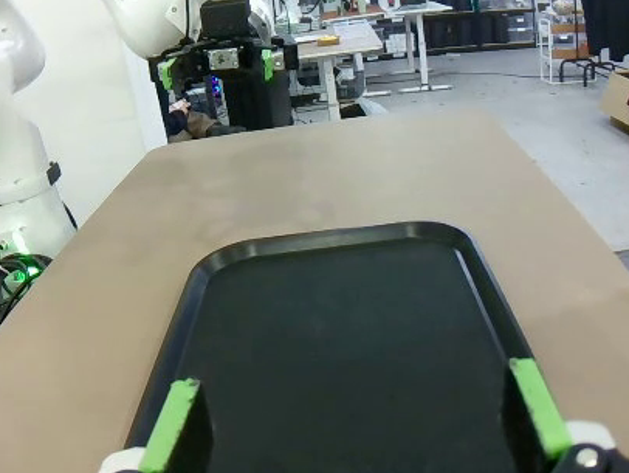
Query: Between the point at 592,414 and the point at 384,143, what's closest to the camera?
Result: the point at 592,414
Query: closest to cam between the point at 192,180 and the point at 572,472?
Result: the point at 572,472
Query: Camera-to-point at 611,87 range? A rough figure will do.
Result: about 3.25 meters
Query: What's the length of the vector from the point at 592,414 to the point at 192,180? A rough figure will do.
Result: about 0.62 meters
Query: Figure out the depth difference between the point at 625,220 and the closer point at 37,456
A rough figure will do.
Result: about 1.94 meters
